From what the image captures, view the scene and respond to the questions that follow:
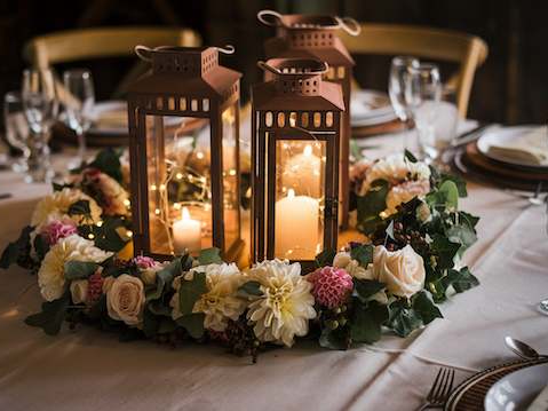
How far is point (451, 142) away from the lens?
79.9 inches

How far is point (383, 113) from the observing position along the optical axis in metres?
2.36

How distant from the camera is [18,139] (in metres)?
2.10

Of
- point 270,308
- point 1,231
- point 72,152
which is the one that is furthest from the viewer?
point 72,152

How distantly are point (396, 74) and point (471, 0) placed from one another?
4.89 ft

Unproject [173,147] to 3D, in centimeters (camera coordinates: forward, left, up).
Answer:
(161, 17, 10)

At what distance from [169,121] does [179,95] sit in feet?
0.88

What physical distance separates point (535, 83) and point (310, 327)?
7.79ft

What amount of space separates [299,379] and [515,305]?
0.40 meters

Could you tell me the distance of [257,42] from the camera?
3.99 metres

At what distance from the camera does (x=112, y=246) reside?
57.4 inches

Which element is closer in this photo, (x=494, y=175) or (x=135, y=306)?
(x=135, y=306)

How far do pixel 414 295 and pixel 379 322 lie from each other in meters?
0.10

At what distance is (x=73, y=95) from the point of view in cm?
212

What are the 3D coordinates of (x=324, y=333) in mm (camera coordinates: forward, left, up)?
(1312, -68, -173)

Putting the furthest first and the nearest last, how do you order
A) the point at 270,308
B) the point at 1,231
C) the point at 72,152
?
1. the point at 72,152
2. the point at 1,231
3. the point at 270,308

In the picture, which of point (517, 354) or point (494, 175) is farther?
point (494, 175)

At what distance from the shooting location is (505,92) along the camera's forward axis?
353 cm

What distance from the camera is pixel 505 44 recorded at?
11.4ft

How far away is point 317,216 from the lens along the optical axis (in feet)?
4.87

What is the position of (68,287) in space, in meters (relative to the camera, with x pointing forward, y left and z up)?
(1.39, 0.30, -0.12)

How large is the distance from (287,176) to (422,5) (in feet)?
7.55

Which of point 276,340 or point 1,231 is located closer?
point 276,340
